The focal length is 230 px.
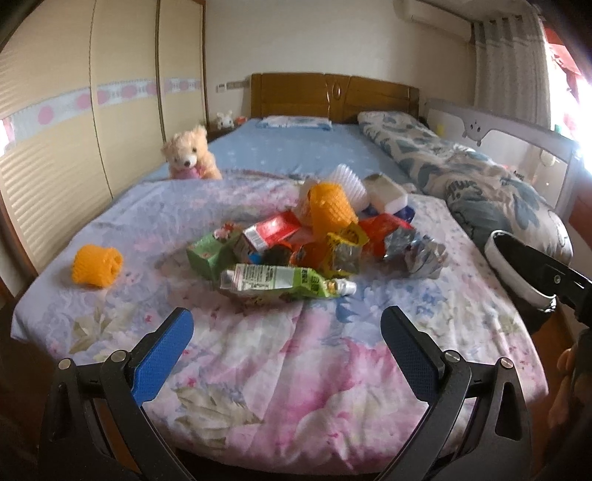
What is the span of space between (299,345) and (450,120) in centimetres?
205.6

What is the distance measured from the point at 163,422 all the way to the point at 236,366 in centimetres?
8.9

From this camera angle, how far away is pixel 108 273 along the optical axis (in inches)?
9.67

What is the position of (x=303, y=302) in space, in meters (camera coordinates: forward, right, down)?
(0.244, 0.020, 0.065)

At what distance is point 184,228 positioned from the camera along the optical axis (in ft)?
1.236

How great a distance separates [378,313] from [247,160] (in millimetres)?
933

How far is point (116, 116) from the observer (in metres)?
1.081

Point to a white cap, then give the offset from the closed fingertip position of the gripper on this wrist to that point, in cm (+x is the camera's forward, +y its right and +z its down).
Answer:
[347, 287], offset (11.1, 6.9, 1.4)

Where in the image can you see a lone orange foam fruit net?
(97, 266)

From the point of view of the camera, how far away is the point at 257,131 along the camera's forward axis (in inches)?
64.98

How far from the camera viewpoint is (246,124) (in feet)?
6.488

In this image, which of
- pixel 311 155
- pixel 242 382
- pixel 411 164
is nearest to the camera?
pixel 242 382

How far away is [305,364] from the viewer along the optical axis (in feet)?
0.600

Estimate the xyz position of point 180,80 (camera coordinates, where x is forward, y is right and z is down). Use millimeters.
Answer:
(1652, -1030, -1600)

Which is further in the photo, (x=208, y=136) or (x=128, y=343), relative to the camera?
(x=208, y=136)

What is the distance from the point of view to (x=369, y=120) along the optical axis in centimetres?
173.7

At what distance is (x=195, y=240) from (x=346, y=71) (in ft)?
7.882

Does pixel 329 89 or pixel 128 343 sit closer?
pixel 128 343

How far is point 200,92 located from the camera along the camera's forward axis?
203.8 cm
